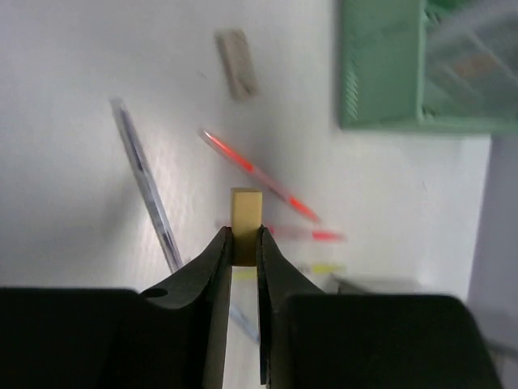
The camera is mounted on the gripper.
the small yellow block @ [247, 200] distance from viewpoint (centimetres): 13.7
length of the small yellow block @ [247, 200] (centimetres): 3.4
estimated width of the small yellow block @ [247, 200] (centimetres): 1.2
